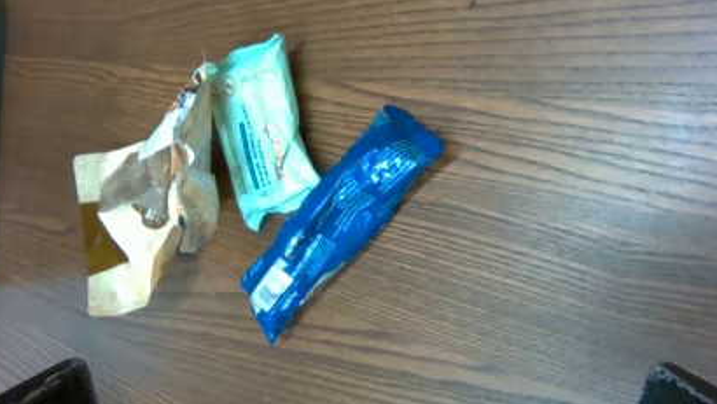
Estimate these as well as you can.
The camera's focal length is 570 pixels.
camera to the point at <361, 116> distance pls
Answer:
Approx. 39.2 centimeters.
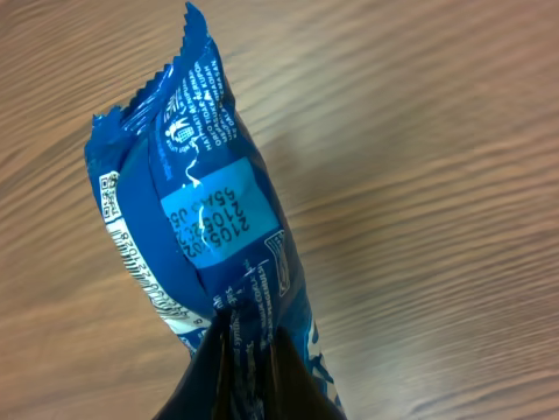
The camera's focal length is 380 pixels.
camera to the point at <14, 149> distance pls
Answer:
Approx. 27.4 centimeters.
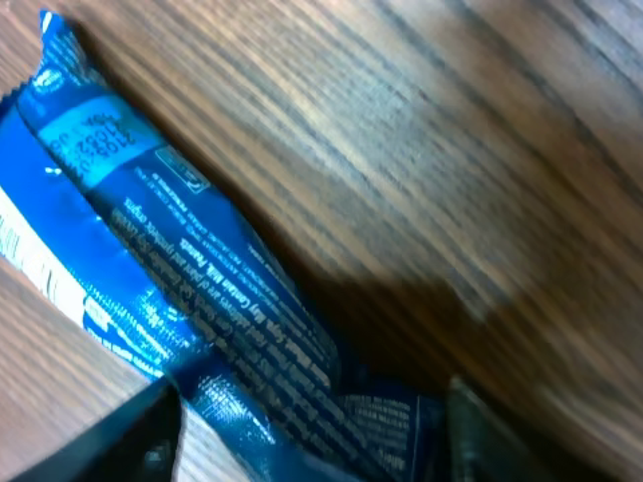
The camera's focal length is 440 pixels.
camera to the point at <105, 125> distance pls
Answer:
Approx. 10.1 centimeters.
